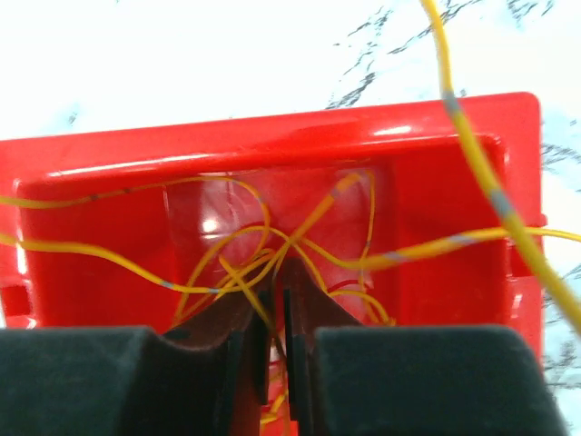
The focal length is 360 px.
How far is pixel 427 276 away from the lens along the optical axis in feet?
0.41

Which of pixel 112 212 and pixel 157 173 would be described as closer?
pixel 157 173

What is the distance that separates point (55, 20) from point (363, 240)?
15.7 cm

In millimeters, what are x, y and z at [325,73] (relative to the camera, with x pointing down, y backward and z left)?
(-60, -146, -13)

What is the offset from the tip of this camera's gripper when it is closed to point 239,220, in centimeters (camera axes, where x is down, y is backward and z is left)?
(-1.9, -0.2, 1.7)

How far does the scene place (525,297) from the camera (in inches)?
3.07

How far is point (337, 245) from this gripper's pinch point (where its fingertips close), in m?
0.03

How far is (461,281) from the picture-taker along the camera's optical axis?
0.324 ft

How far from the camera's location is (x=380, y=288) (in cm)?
15.5

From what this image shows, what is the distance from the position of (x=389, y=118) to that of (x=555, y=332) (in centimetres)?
14.7

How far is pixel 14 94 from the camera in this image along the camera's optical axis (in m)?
0.15

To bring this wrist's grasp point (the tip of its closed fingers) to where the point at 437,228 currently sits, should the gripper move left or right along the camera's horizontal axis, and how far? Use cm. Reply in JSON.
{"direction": "right", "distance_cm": 5.1}

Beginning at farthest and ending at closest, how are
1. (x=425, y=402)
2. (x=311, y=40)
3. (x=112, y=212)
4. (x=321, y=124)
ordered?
1. (x=311, y=40)
2. (x=112, y=212)
3. (x=321, y=124)
4. (x=425, y=402)

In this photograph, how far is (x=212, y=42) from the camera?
0.14 meters

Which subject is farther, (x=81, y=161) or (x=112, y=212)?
(x=112, y=212)

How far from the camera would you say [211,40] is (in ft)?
0.47

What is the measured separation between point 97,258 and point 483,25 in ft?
0.54

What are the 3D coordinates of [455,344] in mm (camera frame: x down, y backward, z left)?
(11, -32, -15)

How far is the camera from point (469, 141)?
2.90 inches

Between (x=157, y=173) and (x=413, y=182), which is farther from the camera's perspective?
(x=413, y=182)

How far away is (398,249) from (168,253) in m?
0.10

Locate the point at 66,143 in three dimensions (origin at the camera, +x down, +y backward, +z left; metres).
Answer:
(-0.016, -0.075, 0.048)

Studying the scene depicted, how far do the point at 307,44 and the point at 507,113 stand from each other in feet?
0.31

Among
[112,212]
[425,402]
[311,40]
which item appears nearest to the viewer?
[425,402]

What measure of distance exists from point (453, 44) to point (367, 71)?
3.7 centimetres

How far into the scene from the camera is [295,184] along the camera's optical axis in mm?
149
